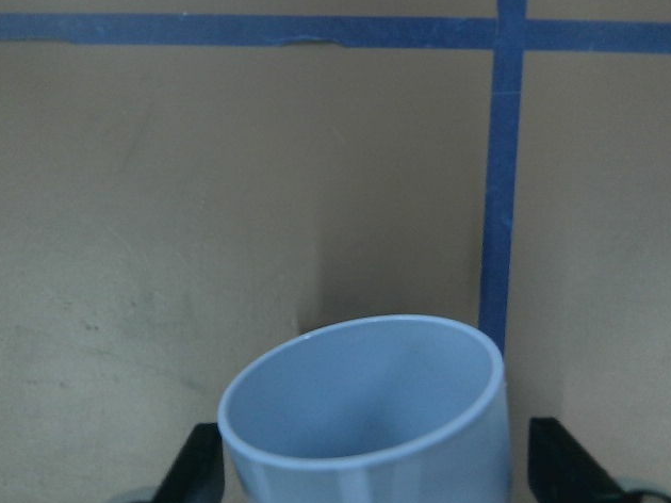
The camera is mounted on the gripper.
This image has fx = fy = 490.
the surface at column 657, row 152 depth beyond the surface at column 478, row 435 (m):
0.027
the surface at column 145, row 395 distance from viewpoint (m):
0.185
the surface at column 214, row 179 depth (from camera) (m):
0.171
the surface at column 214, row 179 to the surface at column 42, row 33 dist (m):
0.075
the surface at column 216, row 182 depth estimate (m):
0.172
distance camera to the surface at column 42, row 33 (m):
0.165
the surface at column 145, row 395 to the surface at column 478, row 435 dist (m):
0.121
